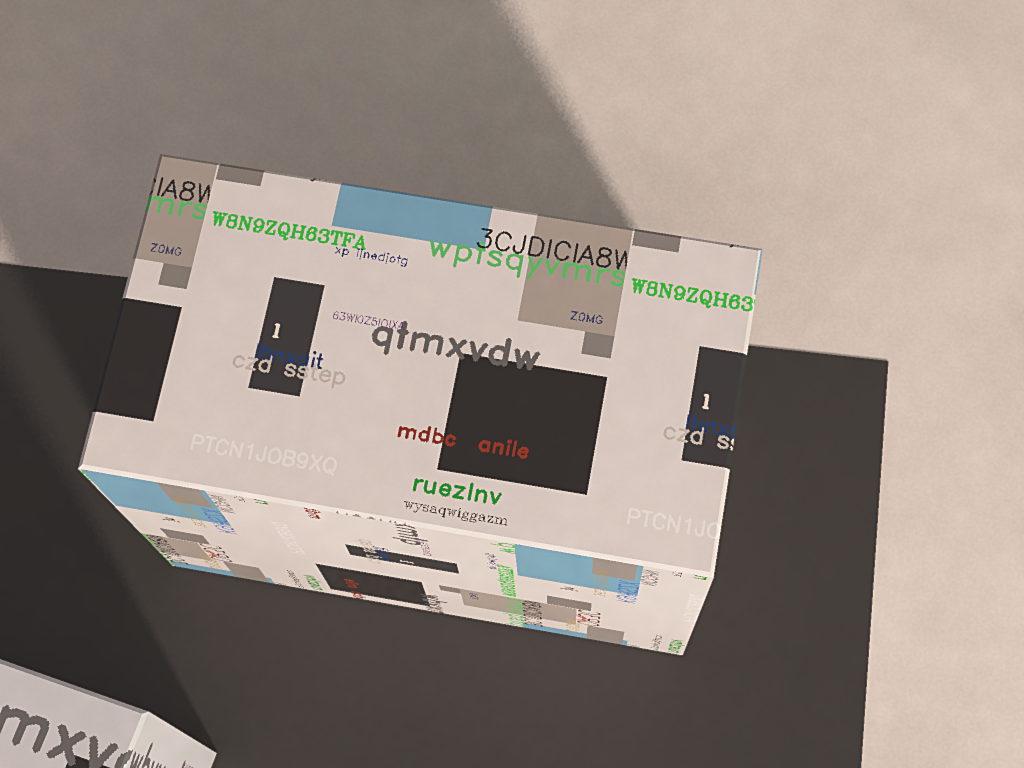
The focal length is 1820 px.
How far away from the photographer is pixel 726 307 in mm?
349

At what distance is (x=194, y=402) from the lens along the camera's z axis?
1.133 feet

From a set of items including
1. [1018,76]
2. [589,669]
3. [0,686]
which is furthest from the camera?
[1018,76]

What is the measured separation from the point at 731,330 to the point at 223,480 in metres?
0.100

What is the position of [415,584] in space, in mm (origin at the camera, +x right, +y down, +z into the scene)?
(-21, 43, 393)

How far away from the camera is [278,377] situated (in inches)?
13.64

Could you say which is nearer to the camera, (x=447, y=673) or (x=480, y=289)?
(x=480, y=289)

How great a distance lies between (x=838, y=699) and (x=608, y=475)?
0.109m

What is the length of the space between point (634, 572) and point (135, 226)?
7.04 inches

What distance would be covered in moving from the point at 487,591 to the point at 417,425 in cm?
5.8

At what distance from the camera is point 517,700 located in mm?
416

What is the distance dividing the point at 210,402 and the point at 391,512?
41 mm

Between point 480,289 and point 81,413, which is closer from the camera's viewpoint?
point 480,289

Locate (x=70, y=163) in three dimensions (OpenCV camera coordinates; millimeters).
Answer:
(-111, -56, 460)

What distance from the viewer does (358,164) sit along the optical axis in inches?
18.03

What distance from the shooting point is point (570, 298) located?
350 millimetres

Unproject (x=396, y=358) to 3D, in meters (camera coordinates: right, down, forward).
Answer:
(-0.022, -0.005, 0.347)

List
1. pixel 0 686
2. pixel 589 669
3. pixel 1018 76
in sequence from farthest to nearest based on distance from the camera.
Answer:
1. pixel 1018 76
2. pixel 589 669
3. pixel 0 686

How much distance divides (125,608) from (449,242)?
13.2cm

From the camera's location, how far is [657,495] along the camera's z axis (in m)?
0.338

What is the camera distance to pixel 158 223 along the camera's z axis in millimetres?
357

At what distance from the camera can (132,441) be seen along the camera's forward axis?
343 millimetres

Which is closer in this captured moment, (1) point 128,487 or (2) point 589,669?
(1) point 128,487
